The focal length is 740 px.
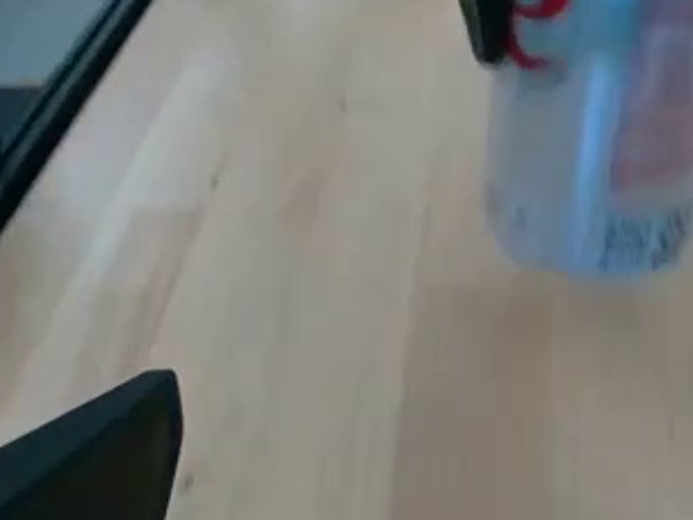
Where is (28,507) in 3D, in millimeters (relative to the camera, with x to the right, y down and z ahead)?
(-29, 23, 69)

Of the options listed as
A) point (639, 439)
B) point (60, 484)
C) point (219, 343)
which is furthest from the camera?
point (219, 343)

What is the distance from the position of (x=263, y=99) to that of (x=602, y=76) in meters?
0.23

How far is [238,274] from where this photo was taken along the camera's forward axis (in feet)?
0.96

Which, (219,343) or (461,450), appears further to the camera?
(219,343)

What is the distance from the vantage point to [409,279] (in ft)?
0.91

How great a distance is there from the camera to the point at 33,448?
80 mm

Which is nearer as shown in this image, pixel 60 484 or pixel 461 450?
pixel 60 484

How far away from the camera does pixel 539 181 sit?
208 millimetres

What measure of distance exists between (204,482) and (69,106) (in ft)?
0.82

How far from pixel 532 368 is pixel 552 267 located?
38 millimetres

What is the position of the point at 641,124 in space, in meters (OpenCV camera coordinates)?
(0.075, -0.034, 0.187)

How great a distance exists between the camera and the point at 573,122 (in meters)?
0.19

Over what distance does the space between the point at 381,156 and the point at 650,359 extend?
0.15 metres

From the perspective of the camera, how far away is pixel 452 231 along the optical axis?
292 mm

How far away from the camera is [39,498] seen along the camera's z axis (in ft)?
0.23

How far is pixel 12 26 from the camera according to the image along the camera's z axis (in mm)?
2252
